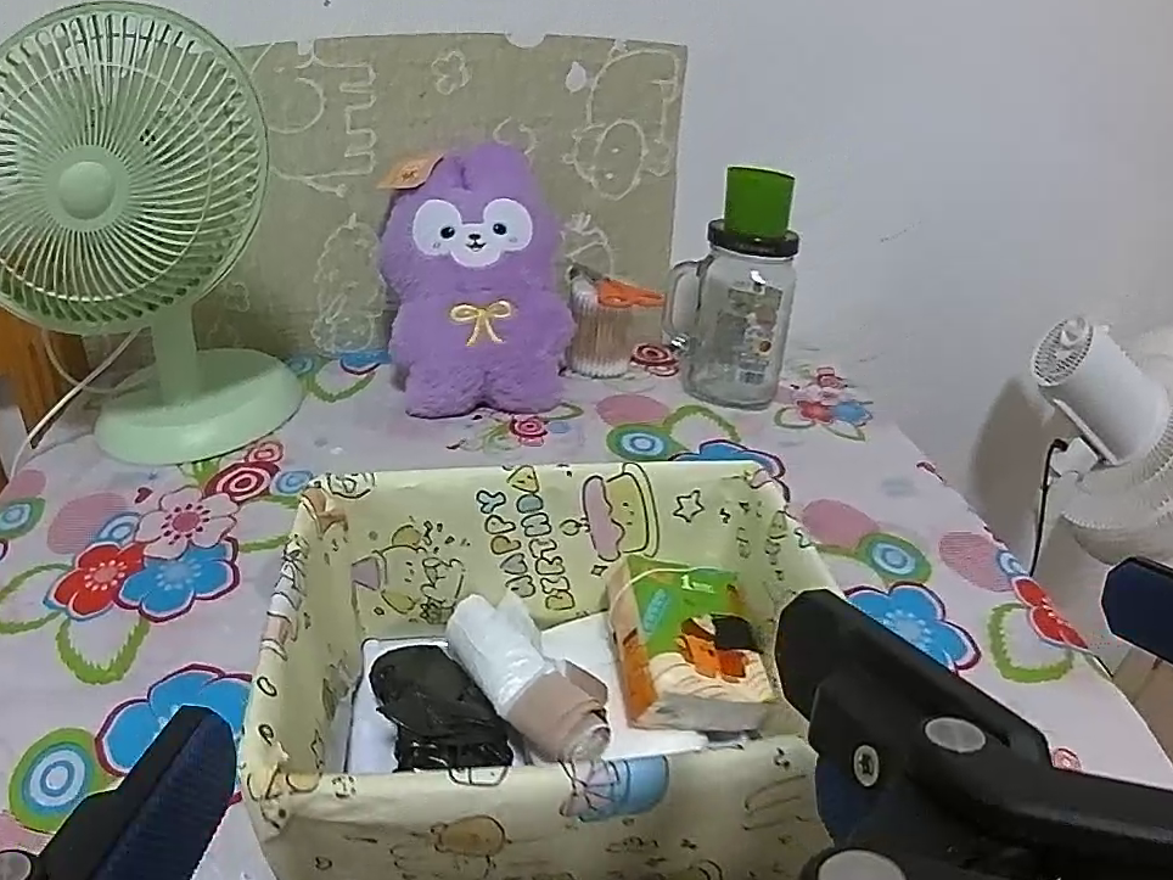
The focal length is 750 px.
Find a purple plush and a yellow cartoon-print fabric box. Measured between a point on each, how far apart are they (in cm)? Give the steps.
Purple plush: pixel (469, 246), depth ≈ 53.0 cm
Yellow cartoon-print fabric box: pixel (381, 554), depth ≈ 31.5 cm
Offset in the image plane ≈ 21.4 cm
Depth offset = 53.0 − 31.5 = 21.5 cm
Distance = √(offset in the image plane² + depth offset²) = √(21.4² + 21.5²) = 30.3 cm
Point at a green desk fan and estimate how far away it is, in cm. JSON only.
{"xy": [104, 163], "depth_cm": 34.1}
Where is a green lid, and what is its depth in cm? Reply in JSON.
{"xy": [753, 196], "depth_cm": 49.6}
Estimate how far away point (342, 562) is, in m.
0.309
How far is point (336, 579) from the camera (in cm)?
30.0
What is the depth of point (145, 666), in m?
0.338
